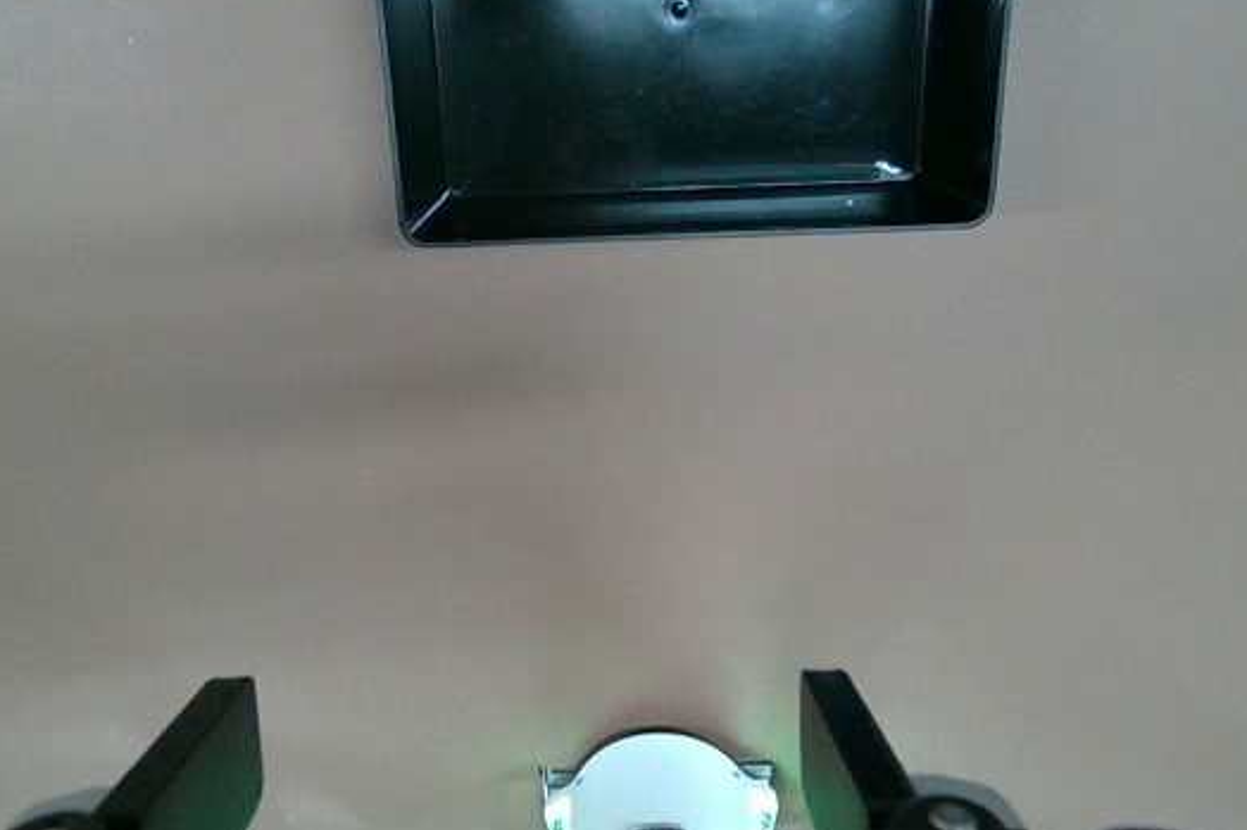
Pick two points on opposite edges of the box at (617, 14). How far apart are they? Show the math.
Actual span: about 33.6 cm
Edges: (379, 14), (1007, 14)
Span in the image = 1007 - 379 = 628 px
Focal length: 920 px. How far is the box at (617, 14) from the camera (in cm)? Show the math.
Depth = focal length * actual span / span in the image = 920 * 33.6 / 628 = 49.2 cm
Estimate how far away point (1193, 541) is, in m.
0.67
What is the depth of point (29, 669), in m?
0.75
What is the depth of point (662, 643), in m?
0.71
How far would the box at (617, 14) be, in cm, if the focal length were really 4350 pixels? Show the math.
Depth = focal length * actual span / span in the image = 4350 * 33.6 / 628 = 232.7 cm
